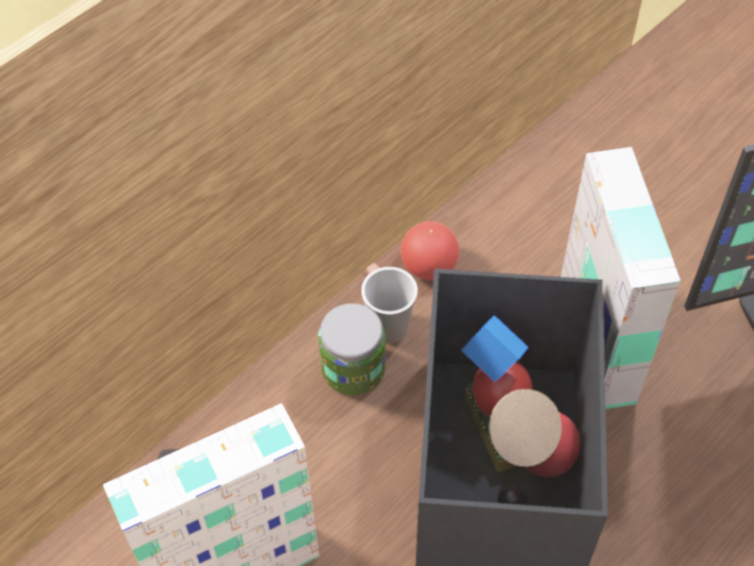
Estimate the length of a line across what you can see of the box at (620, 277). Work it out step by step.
Real size ≈ 25.9 cm
Edges: (583, 167), (650, 365)
Size in the image = sqrt((650 - 583)^2 + (365 - 167)^2) = 209 px
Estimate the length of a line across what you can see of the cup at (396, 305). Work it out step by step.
Real size ≈ 8.6 cm
Edges: (376, 269), (408, 326)
Size in the image = sqrt((408 - 376)^2 + (326 - 269)^2) = 65 px
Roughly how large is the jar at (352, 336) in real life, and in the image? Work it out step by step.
Real size ≈ 12.2 cm
Edges: (352, 304), (352, 394)
Size in the image = 394 - 304 = 90 px
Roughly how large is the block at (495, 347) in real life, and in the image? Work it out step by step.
Real size ≈ 5.6 cm
Edges: (478, 365), (511, 332)
Size in the image = sqrt((511 - 478)^2 + (365 - 332)^2) = 47 px
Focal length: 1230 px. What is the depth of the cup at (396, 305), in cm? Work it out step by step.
Depth = focal length * real size / size in the image = 1230 * 8.6 / 65 = 162.7 cm
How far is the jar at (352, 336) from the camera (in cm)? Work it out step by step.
Depth = focal length * real size / size in the image = 1230 * 12.2 / 90 = 166.7 cm
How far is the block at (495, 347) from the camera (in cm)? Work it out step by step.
Depth = focal length * real size / size in the image = 1230 * 5.6 / 47 = 146.6 cm
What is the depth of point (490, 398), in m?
1.51
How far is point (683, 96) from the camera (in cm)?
191.1
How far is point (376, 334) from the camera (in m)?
1.56
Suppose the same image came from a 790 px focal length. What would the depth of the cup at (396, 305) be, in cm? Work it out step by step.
Depth = focal length * real size / size in the image = 790 * 8.6 / 65 = 104.5 cm
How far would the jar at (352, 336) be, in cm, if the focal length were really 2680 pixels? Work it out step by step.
Depth = focal length * real size / size in the image = 2680 * 12.2 / 90 = 363.3 cm
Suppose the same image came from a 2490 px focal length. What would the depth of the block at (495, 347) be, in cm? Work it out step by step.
Depth = focal length * real size / size in the image = 2490 * 5.6 / 47 = 296.7 cm
